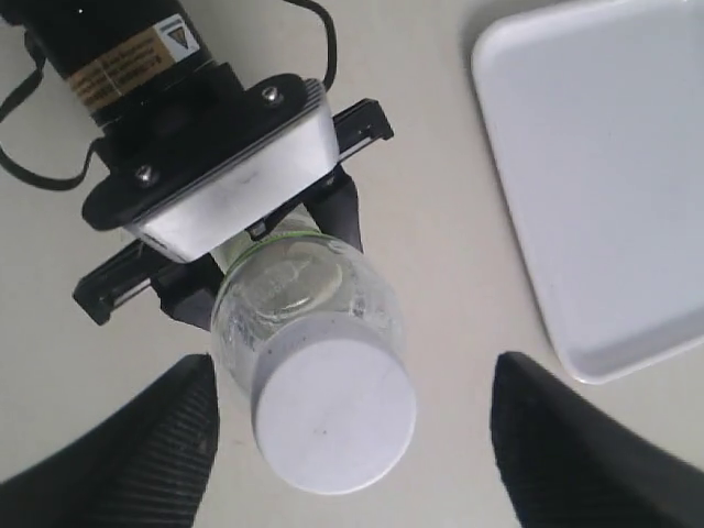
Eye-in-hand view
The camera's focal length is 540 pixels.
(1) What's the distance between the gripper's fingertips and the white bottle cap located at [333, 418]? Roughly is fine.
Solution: 1 centimetre
